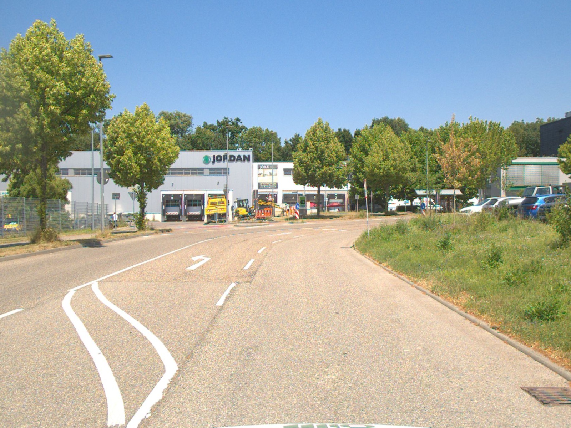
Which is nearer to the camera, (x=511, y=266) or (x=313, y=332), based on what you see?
(x=313, y=332)

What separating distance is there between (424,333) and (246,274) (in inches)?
286

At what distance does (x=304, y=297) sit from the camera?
10.2 meters

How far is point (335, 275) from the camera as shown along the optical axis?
13.8 metres

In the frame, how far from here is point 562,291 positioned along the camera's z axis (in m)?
8.98

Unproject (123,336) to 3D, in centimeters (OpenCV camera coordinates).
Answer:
(-194, 140, 696)

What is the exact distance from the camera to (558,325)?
7.04 m

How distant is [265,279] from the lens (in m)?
12.8

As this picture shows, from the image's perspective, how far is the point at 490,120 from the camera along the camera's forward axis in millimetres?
57766

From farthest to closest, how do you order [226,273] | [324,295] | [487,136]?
[487,136], [226,273], [324,295]

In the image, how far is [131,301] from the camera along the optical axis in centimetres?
958

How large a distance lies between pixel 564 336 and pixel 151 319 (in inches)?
206

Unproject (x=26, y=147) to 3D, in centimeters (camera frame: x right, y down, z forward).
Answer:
(-873, -215, 1963)

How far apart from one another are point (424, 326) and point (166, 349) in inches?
136

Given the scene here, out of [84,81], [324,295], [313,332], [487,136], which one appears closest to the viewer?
[313,332]

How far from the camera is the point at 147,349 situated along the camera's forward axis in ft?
20.8

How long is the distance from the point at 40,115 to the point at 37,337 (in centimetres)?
1418

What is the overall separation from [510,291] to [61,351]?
6.93 meters

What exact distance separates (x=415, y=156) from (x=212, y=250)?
2186 inches

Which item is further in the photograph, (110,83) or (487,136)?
(487,136)

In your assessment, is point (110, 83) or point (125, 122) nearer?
point (110, 83)

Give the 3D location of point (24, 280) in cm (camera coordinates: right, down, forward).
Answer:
(-551, 133, 1229)

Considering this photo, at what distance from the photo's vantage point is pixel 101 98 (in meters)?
20.5
